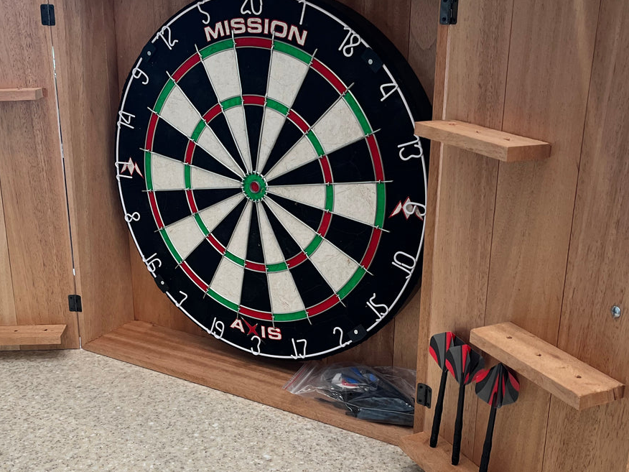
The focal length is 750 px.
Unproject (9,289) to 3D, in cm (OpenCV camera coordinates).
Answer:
(-80, 14, 193)

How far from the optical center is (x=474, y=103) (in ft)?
4.20

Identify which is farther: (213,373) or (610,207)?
(213,373)

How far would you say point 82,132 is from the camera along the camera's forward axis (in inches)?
73.6

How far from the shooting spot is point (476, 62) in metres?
1.27

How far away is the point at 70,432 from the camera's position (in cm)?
155

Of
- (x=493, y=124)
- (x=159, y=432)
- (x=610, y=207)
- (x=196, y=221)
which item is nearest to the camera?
(x=610, y=207)

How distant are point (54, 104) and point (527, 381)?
1254mm

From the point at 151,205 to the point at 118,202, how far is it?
0.47 feet

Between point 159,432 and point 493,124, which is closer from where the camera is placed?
point 493,124

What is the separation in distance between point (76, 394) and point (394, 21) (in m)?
1.09

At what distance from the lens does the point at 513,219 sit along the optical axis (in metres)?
1.22

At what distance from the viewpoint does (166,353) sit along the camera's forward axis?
6.20ft

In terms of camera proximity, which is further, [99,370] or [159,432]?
[99,370]

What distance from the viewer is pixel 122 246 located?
2.03 meters

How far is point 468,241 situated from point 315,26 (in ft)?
1.87

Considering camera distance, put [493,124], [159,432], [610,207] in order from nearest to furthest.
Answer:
[610,207] → [493,124] → [159,432]

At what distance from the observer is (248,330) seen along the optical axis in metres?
1.81

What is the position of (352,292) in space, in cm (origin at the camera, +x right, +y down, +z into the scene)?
(8, 12, 165)

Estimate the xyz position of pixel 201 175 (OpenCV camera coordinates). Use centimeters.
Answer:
(-27, -14, 180)

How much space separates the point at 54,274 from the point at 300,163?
28.9 inches

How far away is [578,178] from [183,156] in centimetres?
100

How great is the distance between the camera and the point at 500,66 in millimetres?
1220
